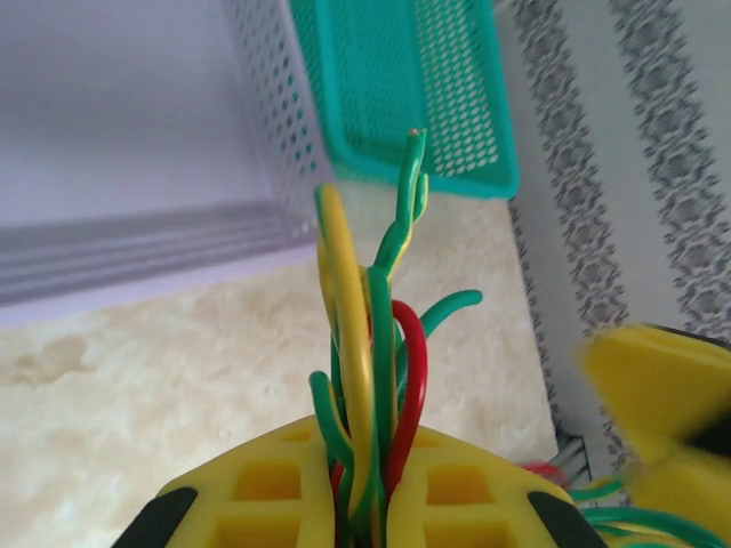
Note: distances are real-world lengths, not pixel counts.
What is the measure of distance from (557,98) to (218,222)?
1.862 feet

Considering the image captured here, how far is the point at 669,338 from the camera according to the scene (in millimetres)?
176

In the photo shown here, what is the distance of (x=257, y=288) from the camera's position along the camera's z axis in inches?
15.49

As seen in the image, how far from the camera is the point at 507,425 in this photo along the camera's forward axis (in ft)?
1.936

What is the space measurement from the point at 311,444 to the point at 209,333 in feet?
0.997

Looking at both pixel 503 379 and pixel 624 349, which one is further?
pixel 503 379

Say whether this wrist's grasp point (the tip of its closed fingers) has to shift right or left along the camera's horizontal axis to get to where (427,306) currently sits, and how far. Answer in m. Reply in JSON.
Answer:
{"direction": "right", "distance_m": 0.081}

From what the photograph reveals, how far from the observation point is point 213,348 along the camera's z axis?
36.0 centimetres

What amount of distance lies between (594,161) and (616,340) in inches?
22.60

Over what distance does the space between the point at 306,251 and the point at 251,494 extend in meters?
0.269

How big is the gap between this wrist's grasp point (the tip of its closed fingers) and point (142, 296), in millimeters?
207

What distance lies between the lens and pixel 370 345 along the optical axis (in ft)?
0.234

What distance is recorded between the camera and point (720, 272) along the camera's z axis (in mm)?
554

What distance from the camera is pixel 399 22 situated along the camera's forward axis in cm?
57.5

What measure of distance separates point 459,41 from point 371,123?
15.7 cm

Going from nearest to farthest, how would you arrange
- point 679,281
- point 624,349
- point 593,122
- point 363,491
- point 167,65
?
point 363,491, point 624,349, point 167,65, point 679,281, point 593,122

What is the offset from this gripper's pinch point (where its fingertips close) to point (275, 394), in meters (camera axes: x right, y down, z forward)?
(-0.072, 0.067, 0.295)

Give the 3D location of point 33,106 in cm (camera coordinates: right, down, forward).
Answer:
(-22.3, -11.8, 30.5)

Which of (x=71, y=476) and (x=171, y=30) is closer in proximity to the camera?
(x=71, y=476)

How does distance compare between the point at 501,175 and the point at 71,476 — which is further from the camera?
the point at 501,175

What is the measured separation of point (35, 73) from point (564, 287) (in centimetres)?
69.4

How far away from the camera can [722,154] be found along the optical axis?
0.541 m

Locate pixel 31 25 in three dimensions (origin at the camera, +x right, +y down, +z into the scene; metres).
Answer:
(-0.229, -0.177, 0.312)

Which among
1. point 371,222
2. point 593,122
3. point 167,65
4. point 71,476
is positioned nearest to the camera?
point 71,476

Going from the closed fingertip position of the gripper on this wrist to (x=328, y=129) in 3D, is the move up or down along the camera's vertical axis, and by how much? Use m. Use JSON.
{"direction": "up", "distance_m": 0.146}

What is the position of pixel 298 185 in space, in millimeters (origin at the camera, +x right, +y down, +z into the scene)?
(-51, -79, 384)

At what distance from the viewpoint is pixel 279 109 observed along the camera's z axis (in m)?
0.384
